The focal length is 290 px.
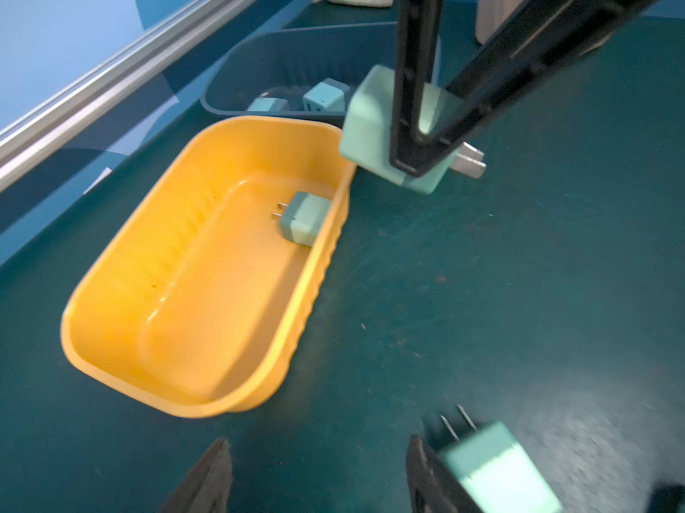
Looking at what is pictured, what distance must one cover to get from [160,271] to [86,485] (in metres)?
0.148

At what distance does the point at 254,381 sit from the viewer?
14.9 centimetres

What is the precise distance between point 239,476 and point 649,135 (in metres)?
0.447

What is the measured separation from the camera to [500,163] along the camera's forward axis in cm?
29.8

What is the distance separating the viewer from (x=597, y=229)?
25.4cm

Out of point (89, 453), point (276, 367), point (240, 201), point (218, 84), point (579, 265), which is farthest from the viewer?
point (218, 84)

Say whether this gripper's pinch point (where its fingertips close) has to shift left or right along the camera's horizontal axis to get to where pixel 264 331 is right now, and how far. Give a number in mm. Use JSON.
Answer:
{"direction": "left", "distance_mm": 54}

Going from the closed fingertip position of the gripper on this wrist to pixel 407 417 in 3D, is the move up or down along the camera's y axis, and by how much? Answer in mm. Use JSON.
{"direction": "down", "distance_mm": 45}

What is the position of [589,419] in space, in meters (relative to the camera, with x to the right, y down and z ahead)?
(0.151, 0.094, 0.186)

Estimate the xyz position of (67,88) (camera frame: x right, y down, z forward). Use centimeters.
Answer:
(-29.4, -16.8, 29.0)

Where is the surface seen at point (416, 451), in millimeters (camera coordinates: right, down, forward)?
(21, 53, 83)

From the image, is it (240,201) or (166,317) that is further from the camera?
(240,201)

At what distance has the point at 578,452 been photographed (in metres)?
0.178

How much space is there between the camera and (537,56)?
0.221ft

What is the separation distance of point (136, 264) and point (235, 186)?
0.126m

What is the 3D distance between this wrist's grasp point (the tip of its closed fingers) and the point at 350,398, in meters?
0.112

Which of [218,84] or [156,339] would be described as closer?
[156,339]

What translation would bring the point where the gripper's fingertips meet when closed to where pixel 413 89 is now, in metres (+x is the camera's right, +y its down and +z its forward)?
(0.030, -0.104, 0.003)

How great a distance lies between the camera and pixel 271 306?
0.757ft

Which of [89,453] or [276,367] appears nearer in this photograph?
[276,367]

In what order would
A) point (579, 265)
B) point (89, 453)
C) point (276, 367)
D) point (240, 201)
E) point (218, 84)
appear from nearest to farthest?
point (276, 367)
point (89, 453)
point (579, 265)
point (240, 201)
point (218, 84)

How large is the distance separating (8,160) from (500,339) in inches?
18.04

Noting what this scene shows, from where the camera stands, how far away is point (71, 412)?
19.9cm

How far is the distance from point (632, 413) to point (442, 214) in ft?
0.573

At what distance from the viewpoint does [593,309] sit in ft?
0.725

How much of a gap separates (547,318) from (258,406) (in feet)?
0.709

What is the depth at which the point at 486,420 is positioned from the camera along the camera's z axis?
0.616ft
